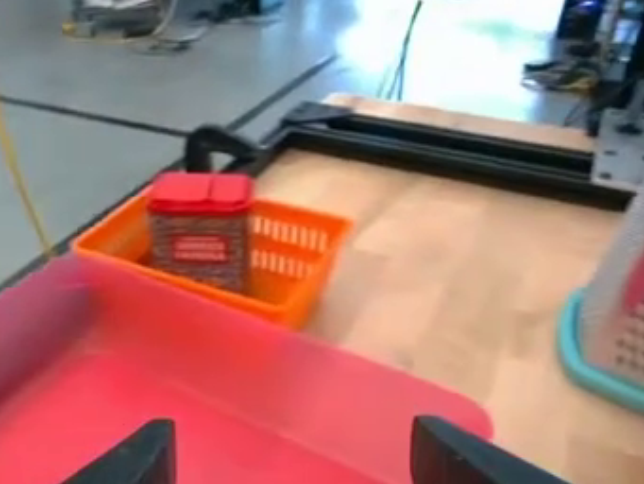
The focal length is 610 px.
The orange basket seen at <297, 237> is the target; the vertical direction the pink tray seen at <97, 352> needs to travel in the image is up.
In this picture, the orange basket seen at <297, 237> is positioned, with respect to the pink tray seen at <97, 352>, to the right.
